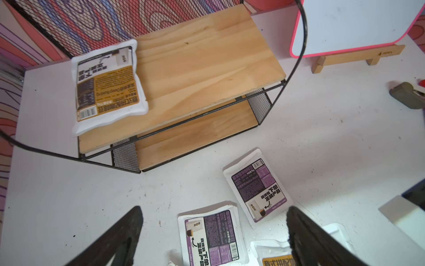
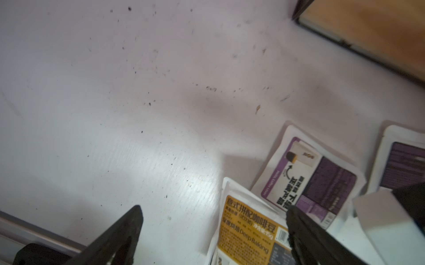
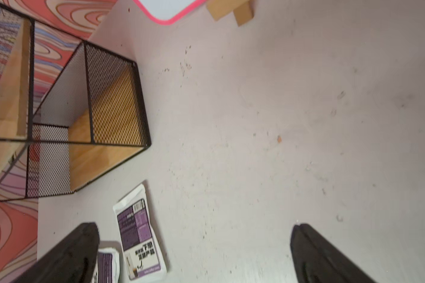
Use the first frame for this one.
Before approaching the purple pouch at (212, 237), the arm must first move 2mm left and 210mm down.
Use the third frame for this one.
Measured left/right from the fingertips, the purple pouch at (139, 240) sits 93mm left.
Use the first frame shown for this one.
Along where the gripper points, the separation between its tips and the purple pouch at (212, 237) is 105mm.
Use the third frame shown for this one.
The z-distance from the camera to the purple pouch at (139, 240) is 309mm.
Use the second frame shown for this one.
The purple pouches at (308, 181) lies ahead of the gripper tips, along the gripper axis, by 71mm.
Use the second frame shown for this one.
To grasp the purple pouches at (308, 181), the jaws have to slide right.
